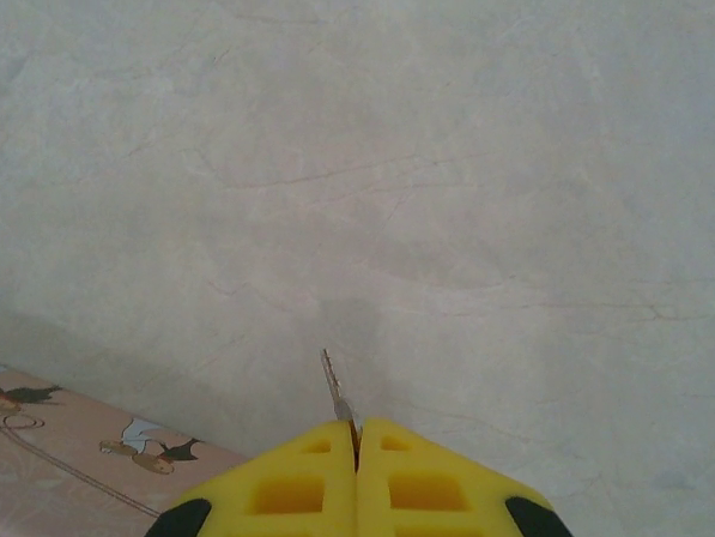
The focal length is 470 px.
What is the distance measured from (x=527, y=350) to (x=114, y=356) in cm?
14.8

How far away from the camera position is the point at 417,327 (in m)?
0.17

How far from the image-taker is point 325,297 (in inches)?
6.69

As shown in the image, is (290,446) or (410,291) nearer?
(290,446)

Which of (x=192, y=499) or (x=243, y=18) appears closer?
(x=192, y=499)

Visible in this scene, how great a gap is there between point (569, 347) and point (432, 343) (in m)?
0.05

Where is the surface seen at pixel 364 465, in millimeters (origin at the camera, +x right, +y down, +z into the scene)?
(1, 30, 72)

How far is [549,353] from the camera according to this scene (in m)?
0.17

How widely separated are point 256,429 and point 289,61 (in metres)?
0.14

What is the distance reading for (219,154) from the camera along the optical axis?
0.574ft

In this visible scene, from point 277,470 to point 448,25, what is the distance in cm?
17.8

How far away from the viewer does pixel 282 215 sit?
173 millimetres

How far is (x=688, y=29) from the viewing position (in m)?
0.19

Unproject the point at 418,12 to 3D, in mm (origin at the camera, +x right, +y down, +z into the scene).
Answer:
(24, -101, 186)

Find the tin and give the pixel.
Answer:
(54, 460)

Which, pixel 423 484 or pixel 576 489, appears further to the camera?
pixel 576 489

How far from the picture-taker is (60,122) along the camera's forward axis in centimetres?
17.4

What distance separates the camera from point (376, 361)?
0.17m

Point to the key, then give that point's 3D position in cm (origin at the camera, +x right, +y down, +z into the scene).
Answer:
(333, 386), at (-0.8, 4.1, 16.5)
